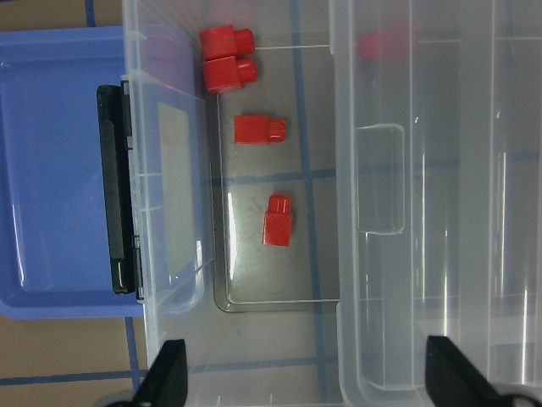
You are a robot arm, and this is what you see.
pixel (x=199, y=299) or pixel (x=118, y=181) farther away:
Pixel (x=199, y=299).
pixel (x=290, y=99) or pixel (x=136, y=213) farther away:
Pixel (x=290, y=99).
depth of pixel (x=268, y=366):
501 millimeters.
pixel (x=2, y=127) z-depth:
472 millimeters.
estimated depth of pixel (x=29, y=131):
474 millimeters.
